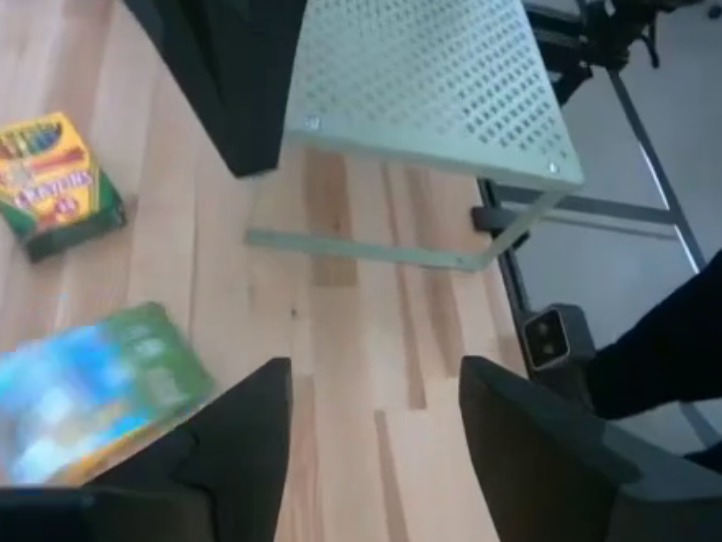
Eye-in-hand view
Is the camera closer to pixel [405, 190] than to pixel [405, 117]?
no
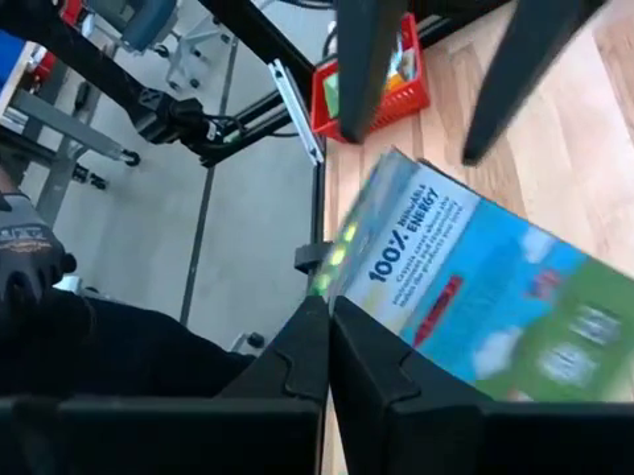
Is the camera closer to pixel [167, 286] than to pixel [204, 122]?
no
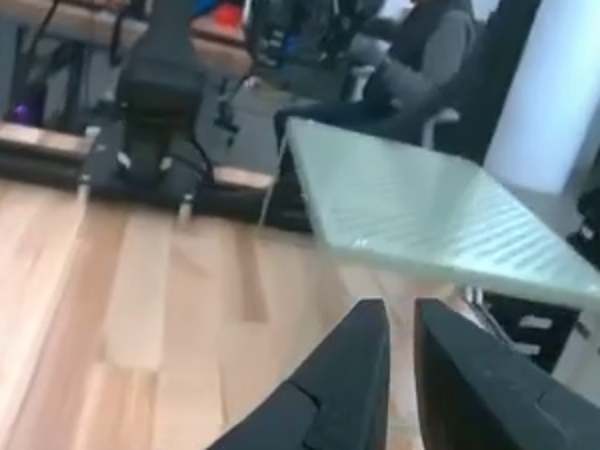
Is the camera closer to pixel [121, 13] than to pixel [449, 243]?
no
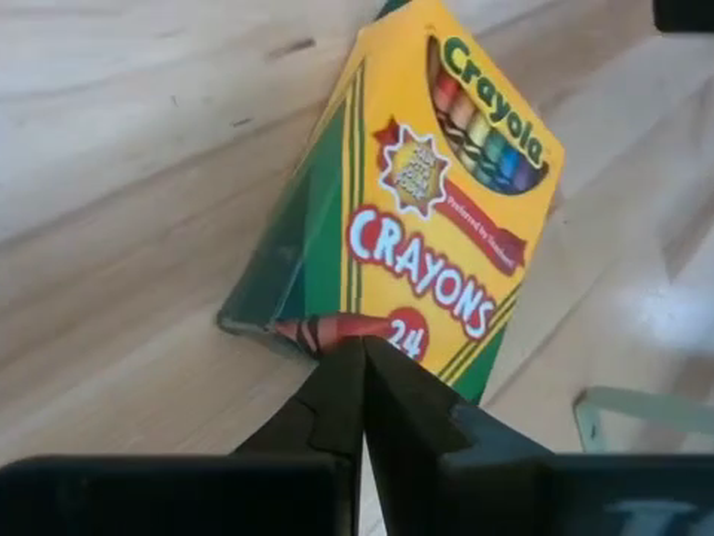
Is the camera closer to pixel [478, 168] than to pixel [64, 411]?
no
